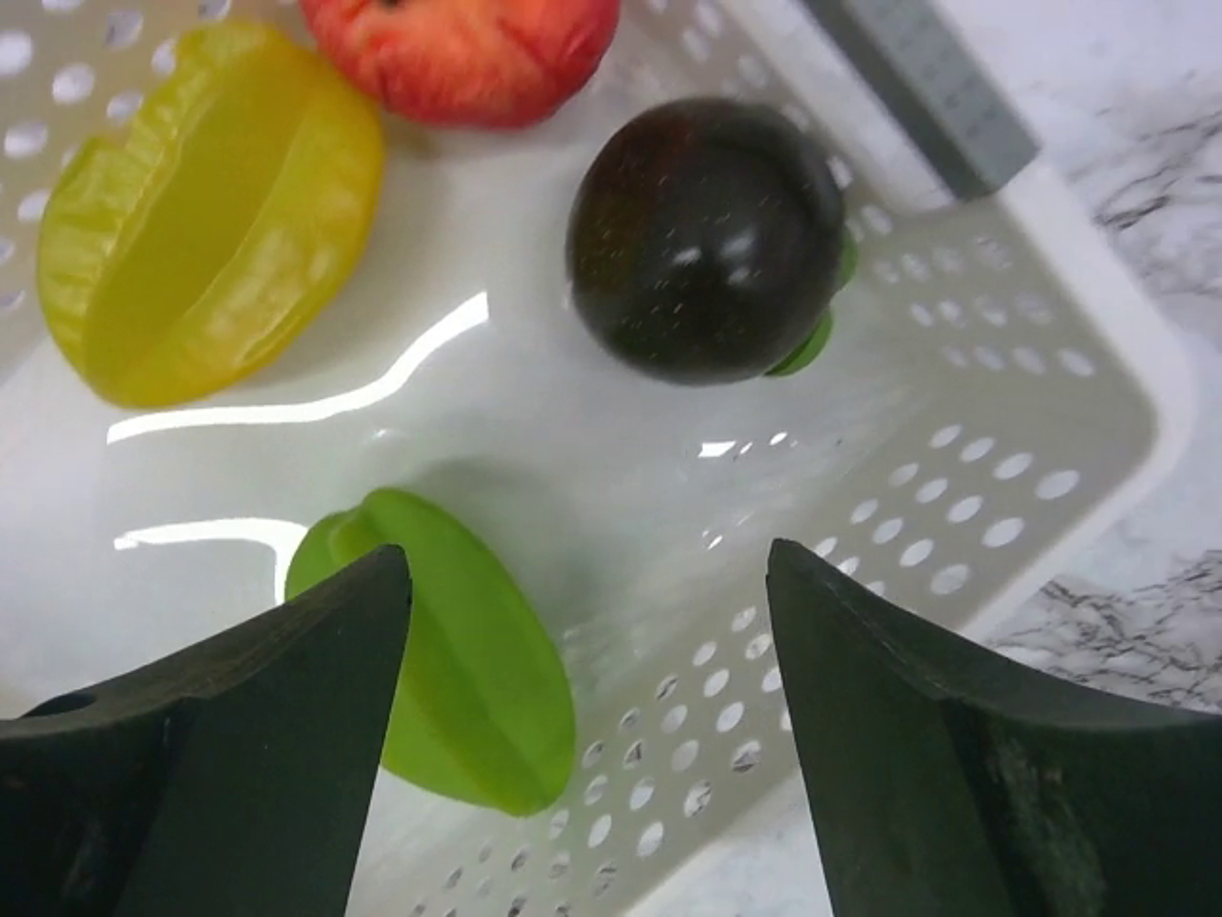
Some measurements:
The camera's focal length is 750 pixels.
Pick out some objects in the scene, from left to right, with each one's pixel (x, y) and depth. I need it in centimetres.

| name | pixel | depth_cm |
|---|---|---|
| yellow plastic pepper | [180, 256] | 16.4 |
| green plastic pepper | [484, 715] | 18.2 |
| dark purple plastic eggplant | [707, 237] | 14.9 |
| white plastic basket | [993, 390] | 19.3 |

